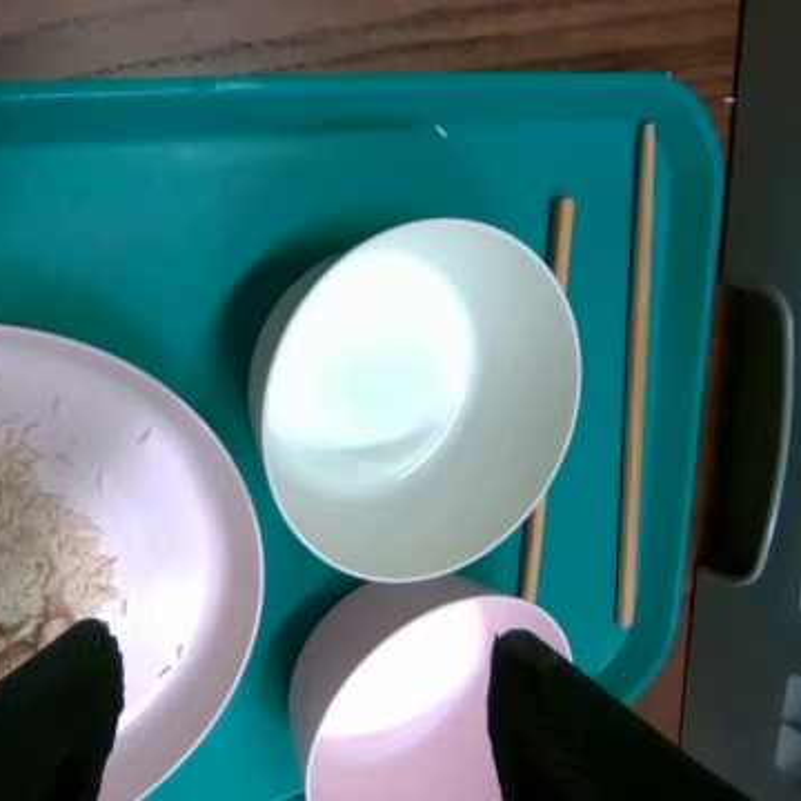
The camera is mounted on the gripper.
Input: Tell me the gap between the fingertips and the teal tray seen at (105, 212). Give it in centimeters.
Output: The fingertips are 16.9 cm from the teal tray.
